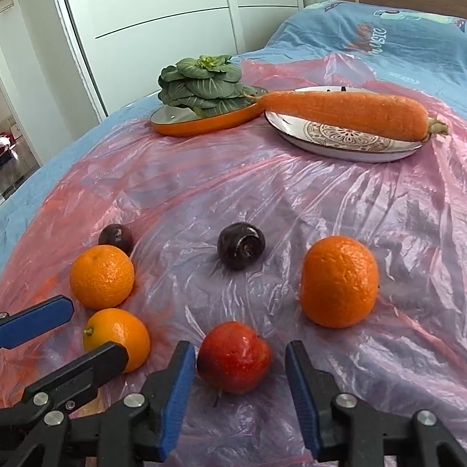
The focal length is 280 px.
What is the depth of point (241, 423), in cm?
11.5
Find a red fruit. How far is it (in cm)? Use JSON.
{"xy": [235, 363], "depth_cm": 11.5}
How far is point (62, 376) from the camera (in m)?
0.09
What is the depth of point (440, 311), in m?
0.12
